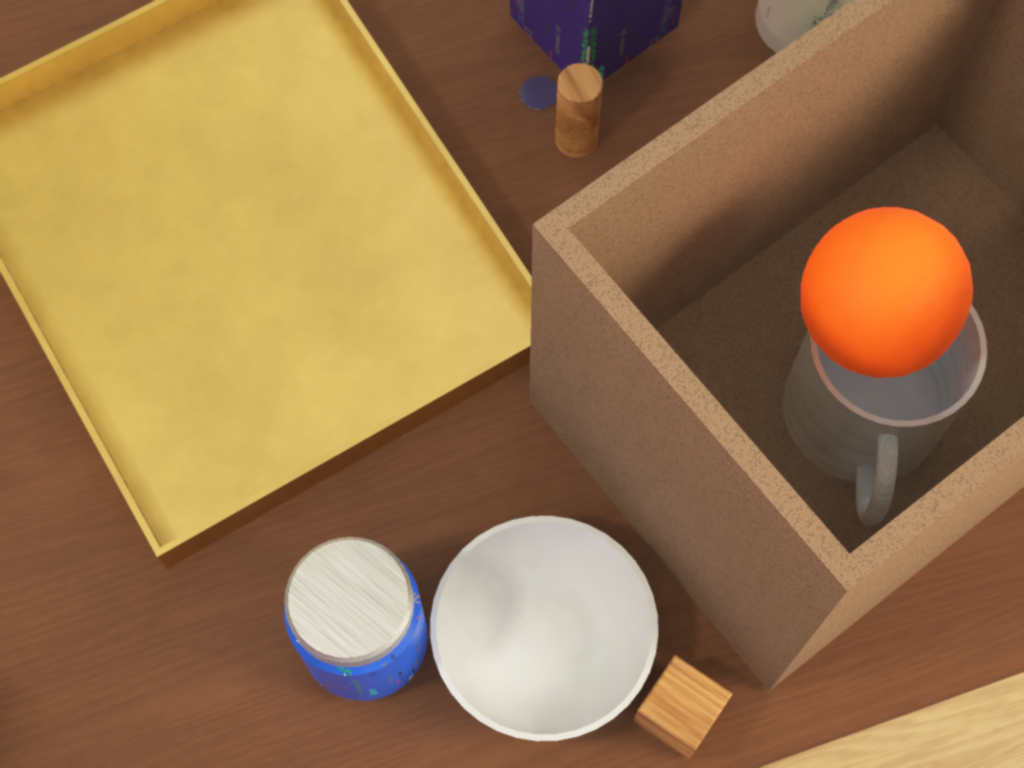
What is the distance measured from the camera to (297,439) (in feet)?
2.988

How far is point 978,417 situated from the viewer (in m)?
0.914

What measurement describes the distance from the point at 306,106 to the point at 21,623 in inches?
13.09

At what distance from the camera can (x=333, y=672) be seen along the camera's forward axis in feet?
2.607

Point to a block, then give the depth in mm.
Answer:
[682, 707], 829 mm

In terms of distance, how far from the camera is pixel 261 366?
0.925 m

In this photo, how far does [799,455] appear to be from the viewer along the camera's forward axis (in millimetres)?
907

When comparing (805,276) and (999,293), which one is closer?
(805,276)

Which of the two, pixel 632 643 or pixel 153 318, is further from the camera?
pixel 153 318

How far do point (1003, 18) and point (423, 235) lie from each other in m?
0.330

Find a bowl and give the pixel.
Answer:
(544, 628)

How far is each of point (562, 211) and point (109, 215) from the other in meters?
0.347

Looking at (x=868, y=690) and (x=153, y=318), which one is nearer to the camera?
(x=868, y=690)

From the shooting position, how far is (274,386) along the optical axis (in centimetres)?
92.1

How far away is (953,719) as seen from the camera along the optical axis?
157.7cm

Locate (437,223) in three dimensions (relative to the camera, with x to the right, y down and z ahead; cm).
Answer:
(-4.2, -9.1, 95.5)

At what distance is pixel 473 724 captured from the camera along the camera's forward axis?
860mm

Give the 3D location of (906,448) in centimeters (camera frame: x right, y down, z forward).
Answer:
(19.8, 3.2, 84.8)

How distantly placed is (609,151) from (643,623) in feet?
0.926
